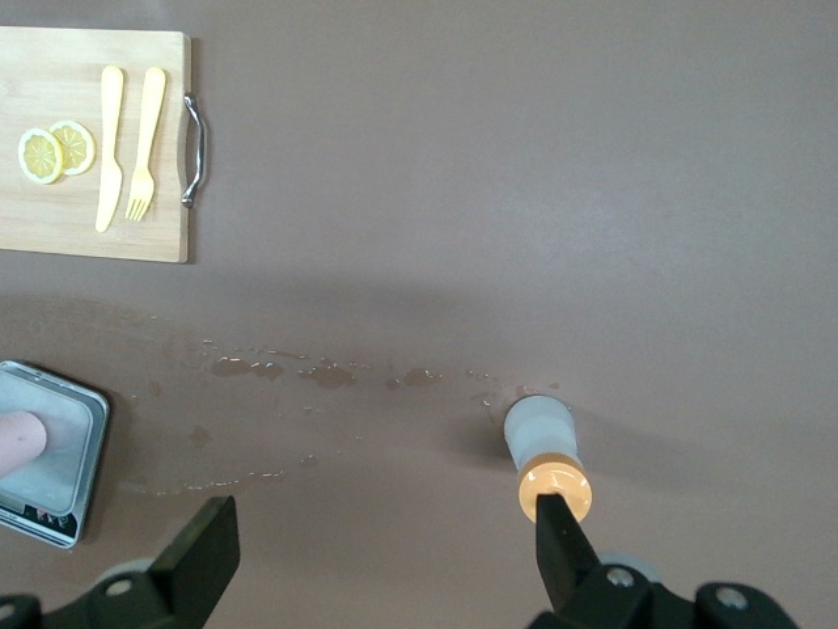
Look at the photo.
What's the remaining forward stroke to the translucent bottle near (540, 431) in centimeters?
26.9 cm.
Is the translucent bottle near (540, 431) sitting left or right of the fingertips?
Right.
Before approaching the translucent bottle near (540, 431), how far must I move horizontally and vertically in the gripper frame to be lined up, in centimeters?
Right by 11.6 cm and down by 7.2 cm.
